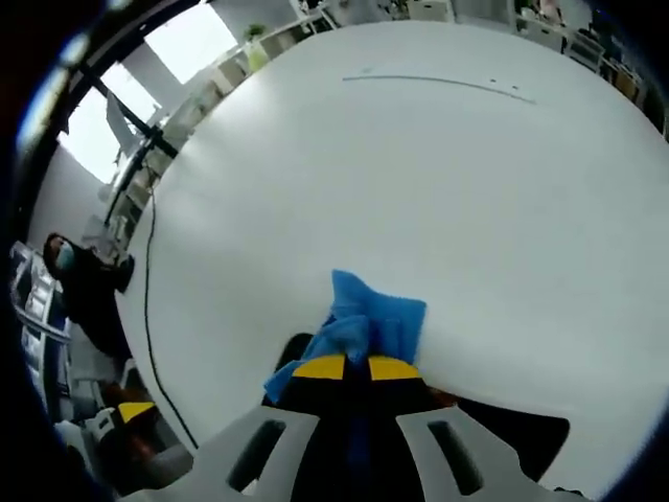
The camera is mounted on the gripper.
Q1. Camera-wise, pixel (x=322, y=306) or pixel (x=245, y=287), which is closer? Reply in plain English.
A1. Pixel (x=322, y=306) and pixel (x=245, y=287) differ in depth, and the closer of them is pixel (x=322, y=306).

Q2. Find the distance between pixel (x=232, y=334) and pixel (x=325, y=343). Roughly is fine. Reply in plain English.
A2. The distance of pixel (x=232, y=334) from pixel (x=325, y=343) is about 11 cm.

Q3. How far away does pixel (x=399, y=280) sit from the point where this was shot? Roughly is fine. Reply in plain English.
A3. Pixel (x=399, y=280) has a depth from the camera of 14 cm.

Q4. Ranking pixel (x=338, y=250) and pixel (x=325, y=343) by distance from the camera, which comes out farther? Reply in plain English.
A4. As for pixel (x=338, y=250) and pixel (x=325, y=343), the farther away is pixel (x=338, y=250).

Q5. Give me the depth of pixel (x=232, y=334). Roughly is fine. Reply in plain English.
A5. The range from the camera to pixel (x=232, y=334) is 17 cm.

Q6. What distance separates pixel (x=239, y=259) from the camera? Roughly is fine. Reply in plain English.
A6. Pixel (x=239, y=259) sits 19 cm from the camera.

